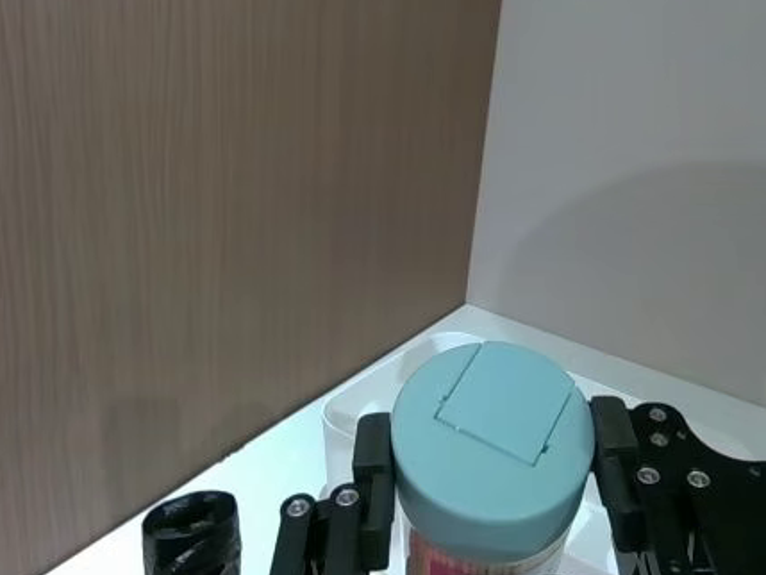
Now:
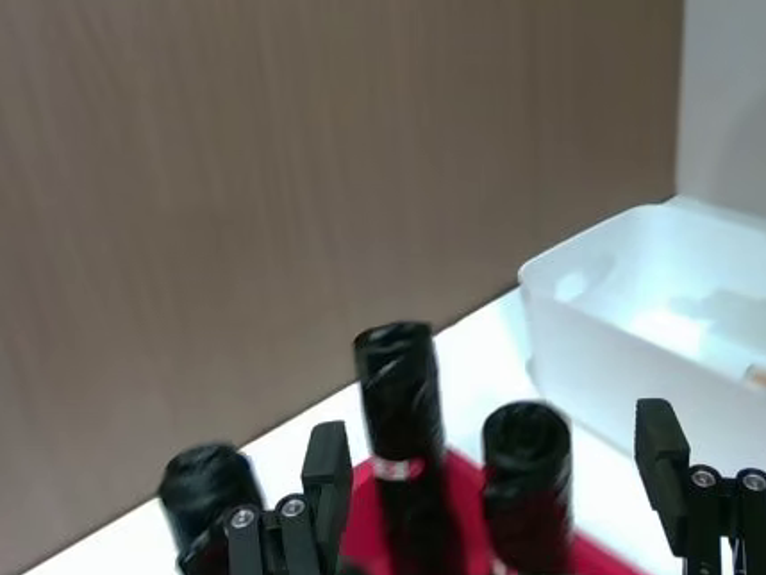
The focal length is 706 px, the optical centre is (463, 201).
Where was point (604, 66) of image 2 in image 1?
[409, 185]
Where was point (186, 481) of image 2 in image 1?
out of view
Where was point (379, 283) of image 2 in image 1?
[160, 413]
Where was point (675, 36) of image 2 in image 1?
[474, 157]
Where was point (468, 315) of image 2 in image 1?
[254, 437]
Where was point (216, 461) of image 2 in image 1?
out of view
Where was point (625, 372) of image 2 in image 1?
hidden
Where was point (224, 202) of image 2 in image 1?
out of view
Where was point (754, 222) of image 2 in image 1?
[534, 335]
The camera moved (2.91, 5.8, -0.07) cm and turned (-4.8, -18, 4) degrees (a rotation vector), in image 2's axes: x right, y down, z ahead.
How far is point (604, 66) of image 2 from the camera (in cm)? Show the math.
Same point in image 1: (409, 185)
Lens distortion: small
Corrected for the turn = (409, 185) rotated by (4.8, 18, -4) degrees = (631, 120)
Disparity in y = 120 - 66 = 54 px
Pixels from centre = 120 - 201 = -81 px
Depth = (focal length * move down - pixels from centre * move ahead) / disparity = (706 * 5.8 - (-81) * (-0.07)) / 54 = (4094.8 - 5.67) / 54 = 4089.13 / 54 = 75.7 cm
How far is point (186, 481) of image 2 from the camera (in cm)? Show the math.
Same point in image 1: out of view, so can't triangulate
Depth by eye ~ 30.0 cm
